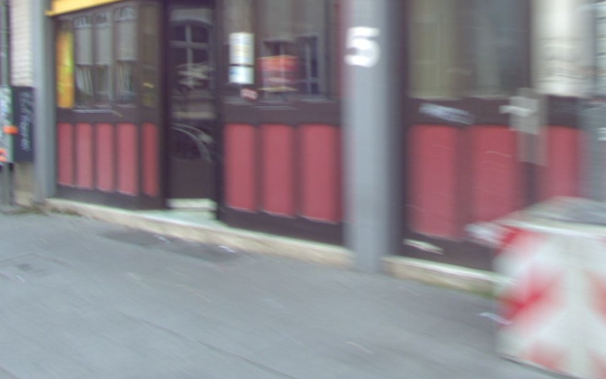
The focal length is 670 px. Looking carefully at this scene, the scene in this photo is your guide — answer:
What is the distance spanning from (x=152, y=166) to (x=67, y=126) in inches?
78.7

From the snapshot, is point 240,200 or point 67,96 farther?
point 67,96

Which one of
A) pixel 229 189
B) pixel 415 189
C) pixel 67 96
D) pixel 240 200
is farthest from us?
pixel 67 96

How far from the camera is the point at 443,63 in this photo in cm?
574

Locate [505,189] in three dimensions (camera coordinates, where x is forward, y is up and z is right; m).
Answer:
(4.65, 0.00, 1.43)

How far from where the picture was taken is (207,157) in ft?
27.8

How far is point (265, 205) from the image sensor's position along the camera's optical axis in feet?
21.2

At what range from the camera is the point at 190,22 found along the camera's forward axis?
27.9 feet

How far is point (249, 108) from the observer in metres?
6.50

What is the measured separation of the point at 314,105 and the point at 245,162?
1092 millimetres

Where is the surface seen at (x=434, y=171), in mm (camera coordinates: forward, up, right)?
(5064, 138, 1009)

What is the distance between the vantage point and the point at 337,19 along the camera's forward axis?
18.5 ft

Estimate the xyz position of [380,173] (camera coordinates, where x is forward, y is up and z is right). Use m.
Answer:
(5.19, 0.13, 0.61)

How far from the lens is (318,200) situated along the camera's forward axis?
5.94m

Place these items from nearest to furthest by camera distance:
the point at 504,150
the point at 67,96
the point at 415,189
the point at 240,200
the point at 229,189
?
the point at 504,150
the point at 415,189
the point at 240,200
the point at 229,189
the point at 67,96

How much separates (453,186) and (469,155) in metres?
0.25

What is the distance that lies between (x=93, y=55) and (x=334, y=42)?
554cm

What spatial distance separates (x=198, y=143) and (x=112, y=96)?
3.94 feet

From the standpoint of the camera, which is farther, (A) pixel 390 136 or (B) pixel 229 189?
(B) pixel 229 189

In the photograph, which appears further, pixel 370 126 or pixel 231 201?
pixel 231 201

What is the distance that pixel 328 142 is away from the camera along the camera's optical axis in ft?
19.0

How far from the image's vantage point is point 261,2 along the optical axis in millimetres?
6275

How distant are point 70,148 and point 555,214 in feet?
22.6
